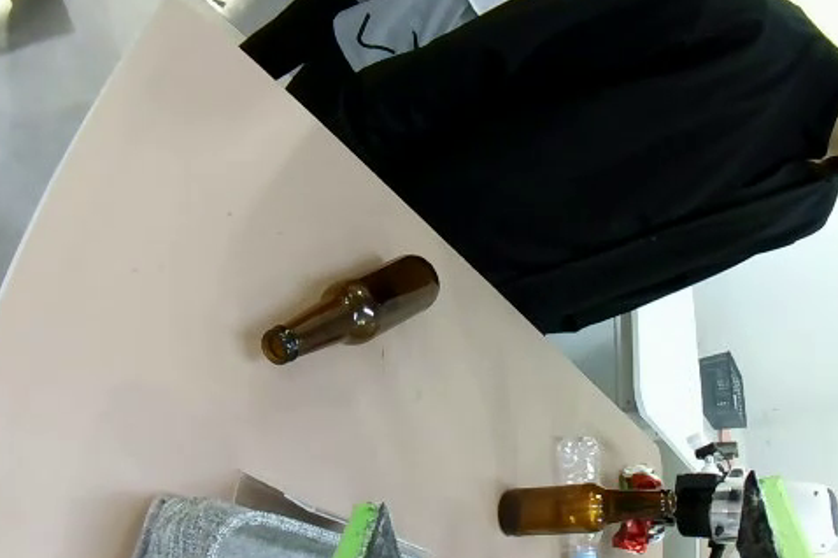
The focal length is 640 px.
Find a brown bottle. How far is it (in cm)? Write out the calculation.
Pixel: (358, 309)
Edges: (338, 283), (362, 343)
Size in pixels = √((362 − 338)² + (343 − 283)²) = 65 px
Actual size ≈ 5.1 cm
Distance from the camera = focal length × actual size ÷ size in pixels = 640 × 5.1 ÷ 65 = 50.2 cm
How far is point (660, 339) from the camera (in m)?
1.491
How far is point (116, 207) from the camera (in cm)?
36.6
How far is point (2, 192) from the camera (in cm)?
100.5
